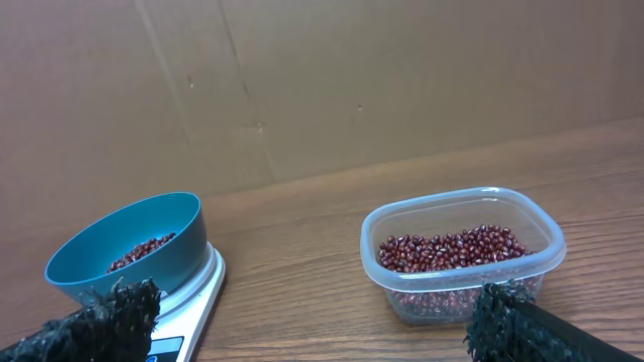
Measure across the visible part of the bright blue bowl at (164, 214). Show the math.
True span ≈ 16.5 cm
Edge pixels: (49, 262), (205, 236)
Apparent span = √((205 − 49)² + (262 − 236)²) = 158 px
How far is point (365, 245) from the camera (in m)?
0.295
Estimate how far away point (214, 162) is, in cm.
65.2
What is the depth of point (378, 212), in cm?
33.5
